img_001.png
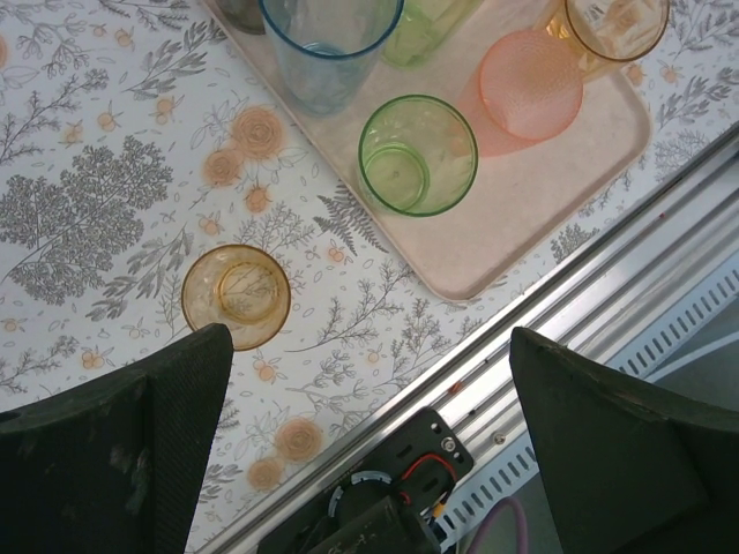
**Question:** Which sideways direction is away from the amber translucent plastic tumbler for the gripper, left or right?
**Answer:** Left.

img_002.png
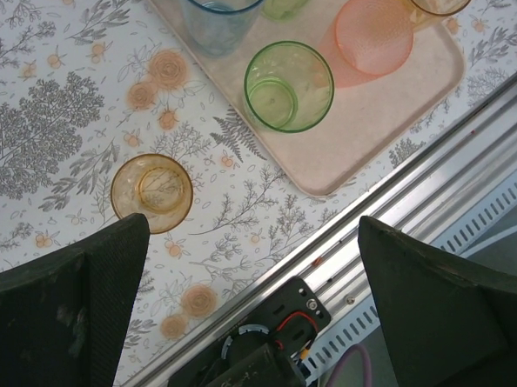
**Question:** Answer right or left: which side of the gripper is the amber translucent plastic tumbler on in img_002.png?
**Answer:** Right.

